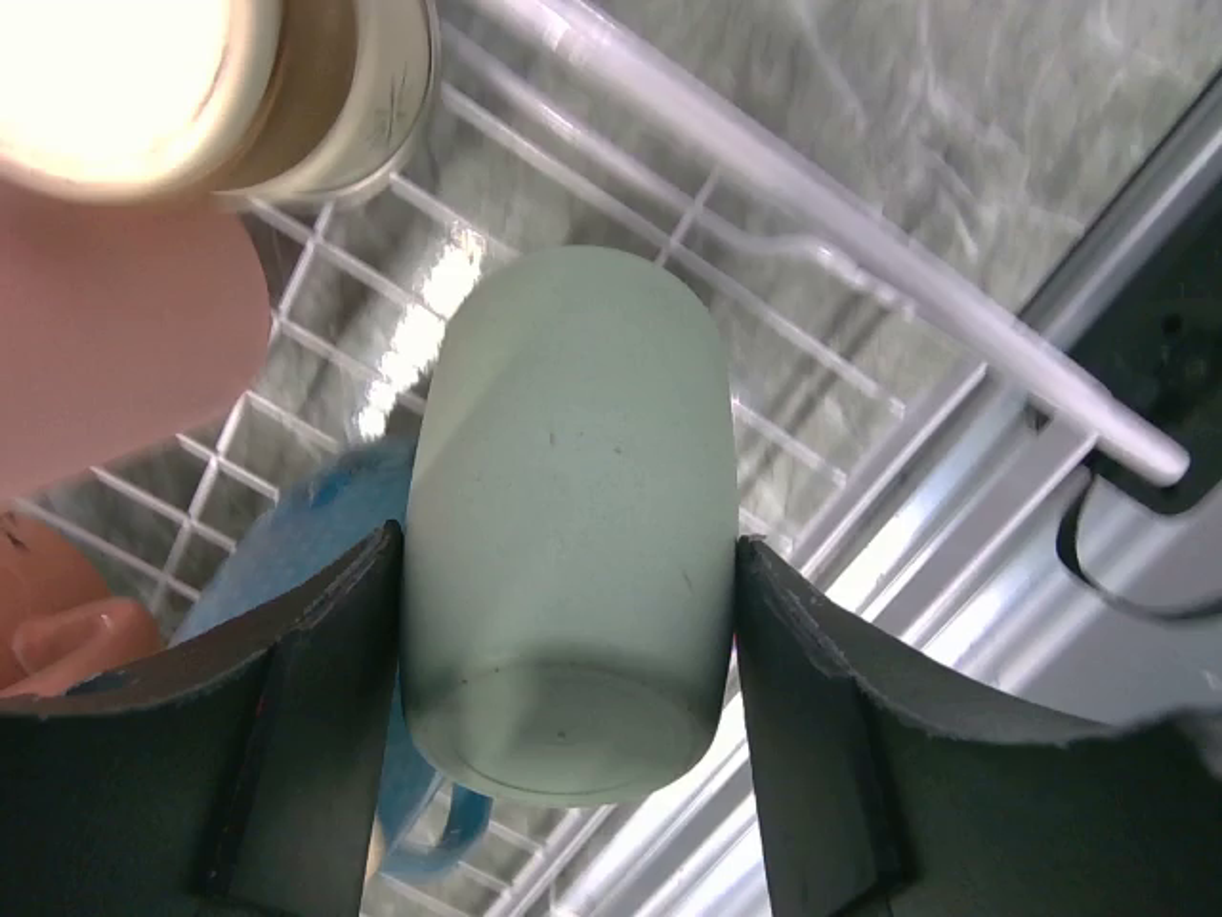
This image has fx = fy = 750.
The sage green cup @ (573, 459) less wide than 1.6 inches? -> No.
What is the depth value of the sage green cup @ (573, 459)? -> Roughly 12.3 centimetres.
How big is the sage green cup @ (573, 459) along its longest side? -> Roughly 10.8 centimetres.
